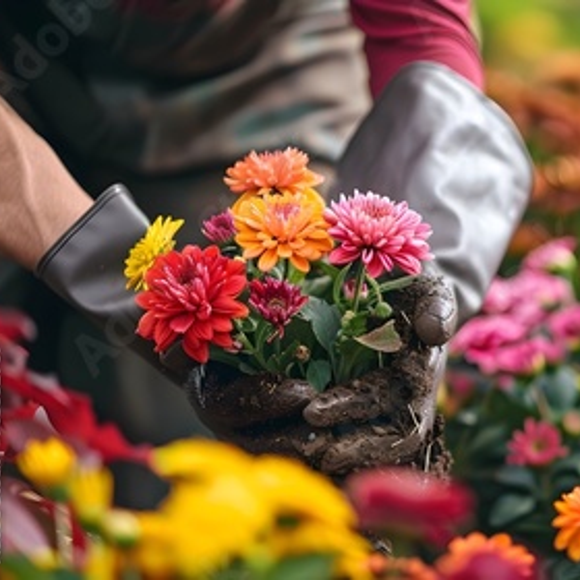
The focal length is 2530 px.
How far off is the flower bouquet seen at 282,276 from the gardening glove seen at 467,249 in meters? No need to be exact. Reply in plain English.
Answer: 0.2 metres
So how far is the spot at pixel 282,394 from the red chrysanthemum seen at 409,504 in meters? No need to be exact. Reply in plain English.
Answer: About 0.4 metres apart.
For this image, determine the depth of the red chrysanthemum seen at 409,504. Use meters. No need to be exact. Reply in plain English.
Answer: About 1.3 metres from the camera.
From where this photo was taken, how far away is the gardening glove seen at 467,249 in meters? No need to be exact. Reply in plain English.
Answer: Looks like 1.8 metres.
Would the spot at pixel 106,121 be more than 3 metres from the camera in this shot?
Answer: No
Can you tell how far the flower bouquet seen at 282,276 is from the camera in meters? No need to be exact. Reply in plain English.
Answer: Its depth is about 1.7 metres.
Where along the depth axis is the spot at pixel 282,394, counting from the camera in meters? No need to be exact. Reply in plain English.
Answer: 1.7 metres or so.
Is the spot at pixel 90,454 set back farther from the camera than the spot at pixel 166,23?
Answer: No
